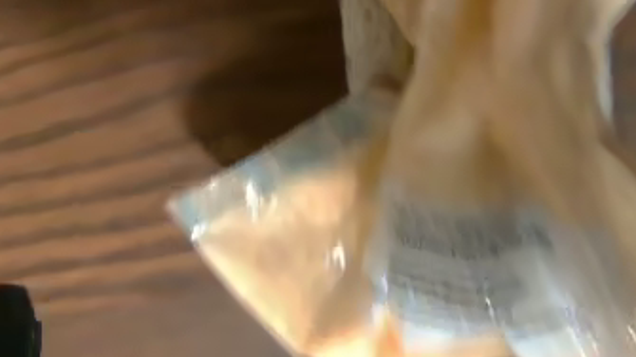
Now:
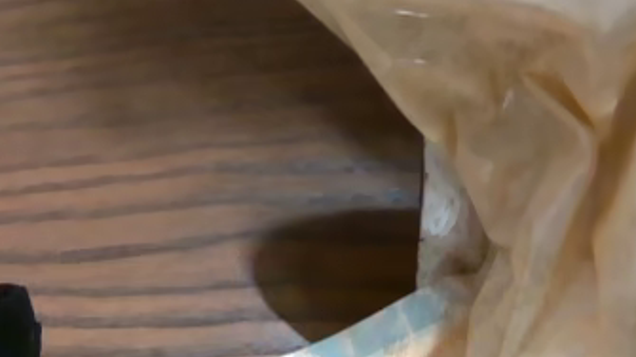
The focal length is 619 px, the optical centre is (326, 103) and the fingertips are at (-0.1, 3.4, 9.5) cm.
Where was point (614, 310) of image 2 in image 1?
[509, 56]
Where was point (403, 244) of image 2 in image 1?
[331, 74]
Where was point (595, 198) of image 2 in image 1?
out of view
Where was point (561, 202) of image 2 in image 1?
out of view
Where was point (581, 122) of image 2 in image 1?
out of view
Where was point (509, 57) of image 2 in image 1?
out of view
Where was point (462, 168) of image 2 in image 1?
out of view
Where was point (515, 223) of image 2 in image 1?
[416, 5]
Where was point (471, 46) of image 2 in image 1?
out of view
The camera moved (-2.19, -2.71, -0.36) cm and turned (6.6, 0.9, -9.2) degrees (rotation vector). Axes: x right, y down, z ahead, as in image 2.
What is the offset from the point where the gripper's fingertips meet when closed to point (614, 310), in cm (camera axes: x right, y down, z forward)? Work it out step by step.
Match in image 1: (509, 56)
Lens distortion: small
Corrected for the turn = (509, 56) rotated by (-6.6, -0.9, 9.2) degrees = (498, 156)
Parallax in y = 156 - 310 = -154 px
Pixels from centre = 156 - 103 = 53 px
Depth = (focal length · move down - pixels from centre · move ahead) / parallax = (619 · (-2.71) - 53 · (-0.36)) / (-154) = (-1677.49 - (-19.08)) / (-154) = -1658.41 / (-154) = 10.8 cm
Right of the camera = (x - centre x) · depth / focal length = (614 - 326) · 10.8 / 619 = 5.0 cm
Down from the camera = (y - centre y) · depth / focal length = (310 - 103) · 10.8 / 619 = 3.6 cm
Offset = (right, down, depth) - fingertips = (5.0, 3.6, 10.8) - (-0.1, 3.4, 9.5) = (5.1, 0.2, 1.3) cm
Between the fingers? no
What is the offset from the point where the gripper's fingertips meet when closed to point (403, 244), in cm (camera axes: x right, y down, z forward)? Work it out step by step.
Match in image 1: (331, 74)
Lens distortion: small
Corrected for the turn = (331, 74) rotated by (-6.6, -0.9, 9.2) degrees = (320, 145)
Parallax in y = 145 - 244 = -99 px
Pixels from centre = 145 - 103 = 42 px
Depth = (focal length · move down - pixels from centre · move ahead) / parallax = (619 · (-2.71) - 42 · (-0.36)) / (-99) = (-1677.49 - (-15.12)) / (-99) = -1662.37 / (-99) = 16.8 cm
Right of the camera = (x - centre x) · depth / focal length = (403 - 326) · 16.8 / 619 = 2.1 cm
Down from the camera = (y - centre y) · depth / focal length = (244 - 103) · 16.8 / 619 = 3.8 cm
Offset = (right, down, depth) - fingertips = (2.1, 3.8, 16.8) - (-0.1, 3.4, 9.5) = (2.2, 0.4, 7.3) cm
Between the fingers? no
